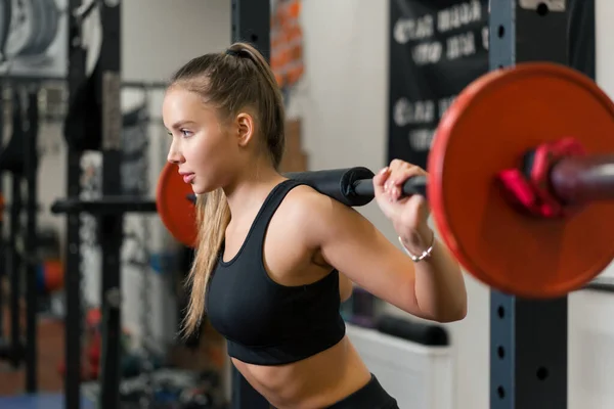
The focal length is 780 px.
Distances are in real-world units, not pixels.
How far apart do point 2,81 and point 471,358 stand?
3.85 meters

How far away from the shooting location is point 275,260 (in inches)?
54.5

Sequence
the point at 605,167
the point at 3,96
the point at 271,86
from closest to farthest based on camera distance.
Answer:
the point at 605,167 → the point at 271,86 → the point at 3,96

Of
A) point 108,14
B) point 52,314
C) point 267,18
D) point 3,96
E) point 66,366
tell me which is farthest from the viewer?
point 52,314

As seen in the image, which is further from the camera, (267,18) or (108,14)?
(108,14)

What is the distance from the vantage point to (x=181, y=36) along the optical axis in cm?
490

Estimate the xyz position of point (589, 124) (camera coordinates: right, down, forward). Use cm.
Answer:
(34, -10, 94)

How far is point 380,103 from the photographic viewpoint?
11.1ft

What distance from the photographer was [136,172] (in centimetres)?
541

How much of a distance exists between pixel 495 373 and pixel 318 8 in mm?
3032

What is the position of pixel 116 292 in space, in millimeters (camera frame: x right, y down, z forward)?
(-742, 344, 3029)

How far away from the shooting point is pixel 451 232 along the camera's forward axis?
34.0 inches

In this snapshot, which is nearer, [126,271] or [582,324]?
[582,324]

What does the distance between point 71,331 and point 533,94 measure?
3386mm

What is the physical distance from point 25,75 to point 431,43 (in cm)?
322

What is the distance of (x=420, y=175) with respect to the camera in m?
1.04

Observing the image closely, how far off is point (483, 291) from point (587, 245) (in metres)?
1.82

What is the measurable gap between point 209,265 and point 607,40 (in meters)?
1.34

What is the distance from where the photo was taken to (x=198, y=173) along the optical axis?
142 centimetres

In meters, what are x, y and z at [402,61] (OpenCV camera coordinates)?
(0.38, -0.57, 3.13)

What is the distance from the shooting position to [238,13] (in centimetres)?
195

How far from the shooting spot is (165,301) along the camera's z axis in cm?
560

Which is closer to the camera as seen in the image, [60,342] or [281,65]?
[281,65]
